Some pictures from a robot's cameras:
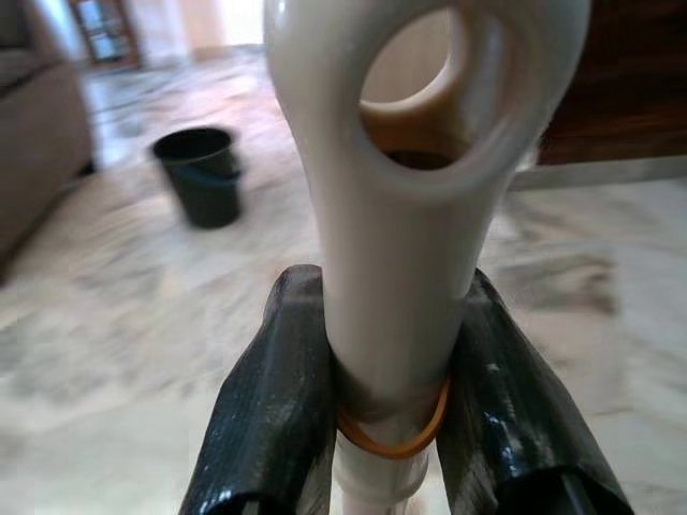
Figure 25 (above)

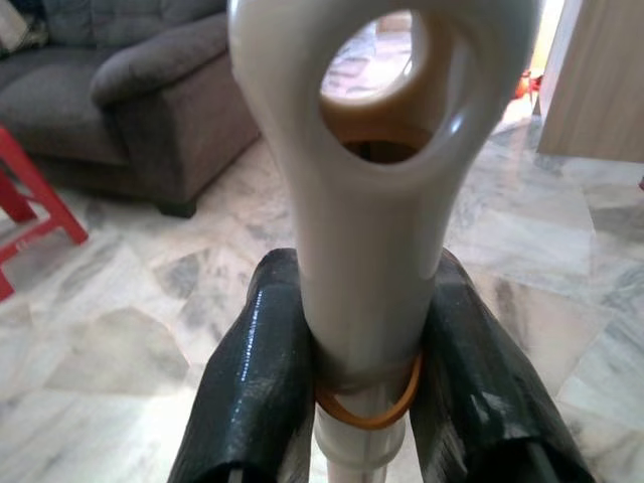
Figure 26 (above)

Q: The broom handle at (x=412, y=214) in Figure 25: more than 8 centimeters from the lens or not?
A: no
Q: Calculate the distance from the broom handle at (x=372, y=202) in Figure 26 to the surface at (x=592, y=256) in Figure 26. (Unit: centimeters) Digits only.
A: 128.7
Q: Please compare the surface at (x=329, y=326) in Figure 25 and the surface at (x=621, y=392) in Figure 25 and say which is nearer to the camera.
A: surface at (x=329, y=326) in Figure 25
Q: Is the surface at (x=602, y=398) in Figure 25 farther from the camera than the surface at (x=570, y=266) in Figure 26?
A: no
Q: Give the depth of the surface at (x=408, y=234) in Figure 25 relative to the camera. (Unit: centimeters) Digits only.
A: 6.3
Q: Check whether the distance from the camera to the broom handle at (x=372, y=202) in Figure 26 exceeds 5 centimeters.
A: yes
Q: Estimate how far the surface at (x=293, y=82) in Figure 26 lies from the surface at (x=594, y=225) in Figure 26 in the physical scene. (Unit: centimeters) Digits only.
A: 142.5
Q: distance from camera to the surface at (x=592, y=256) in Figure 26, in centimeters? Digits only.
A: 113.0
